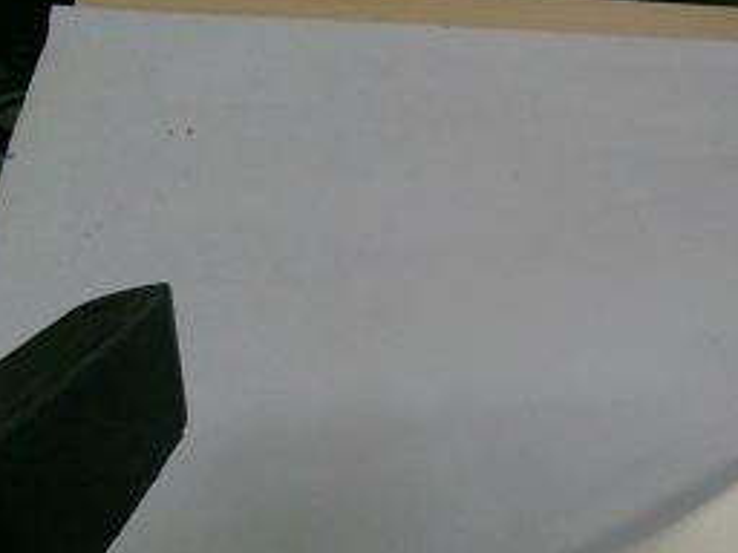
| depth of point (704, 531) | 0.144 metres |
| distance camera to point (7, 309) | 0.204 metres |
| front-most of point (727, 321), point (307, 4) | point (727, 321) |
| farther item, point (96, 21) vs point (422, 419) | point (96, 21) |
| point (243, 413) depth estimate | 0.185 metres |
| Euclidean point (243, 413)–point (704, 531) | 0.128 metres |
